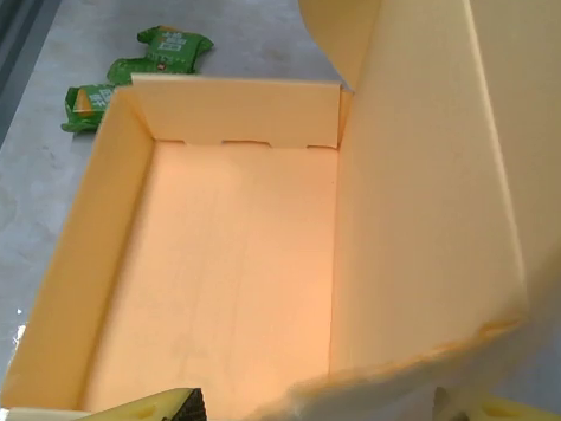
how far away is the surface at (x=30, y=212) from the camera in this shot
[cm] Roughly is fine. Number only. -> 29
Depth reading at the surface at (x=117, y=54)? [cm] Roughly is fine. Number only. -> 40
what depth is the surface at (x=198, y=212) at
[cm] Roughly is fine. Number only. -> 28
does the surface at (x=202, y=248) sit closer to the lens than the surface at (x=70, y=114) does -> Yes.
